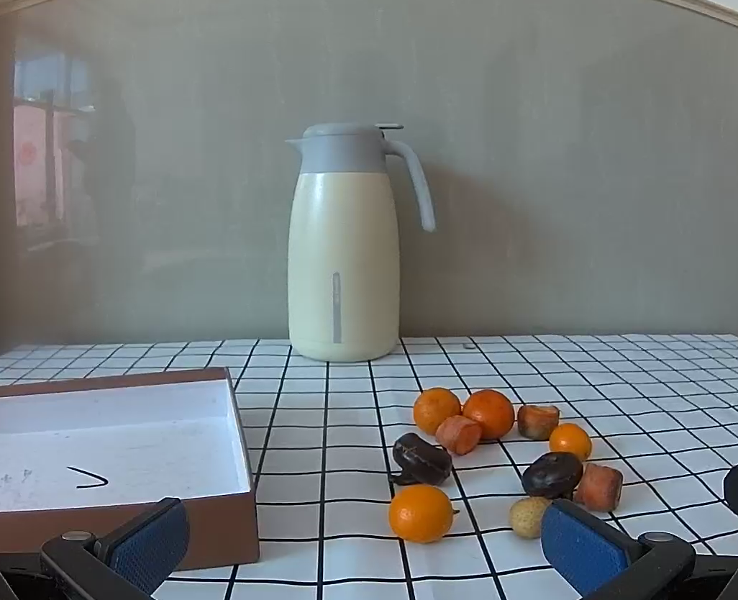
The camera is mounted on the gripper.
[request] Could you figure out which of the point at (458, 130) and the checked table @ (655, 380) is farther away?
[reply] point at (458, 130)
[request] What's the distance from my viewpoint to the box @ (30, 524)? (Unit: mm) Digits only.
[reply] 223
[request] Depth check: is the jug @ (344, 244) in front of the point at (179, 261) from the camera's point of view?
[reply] Yep
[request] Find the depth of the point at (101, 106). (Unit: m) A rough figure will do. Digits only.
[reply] 0.67
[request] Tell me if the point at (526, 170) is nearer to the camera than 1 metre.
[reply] Yep
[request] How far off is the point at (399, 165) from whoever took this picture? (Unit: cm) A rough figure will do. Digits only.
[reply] 69
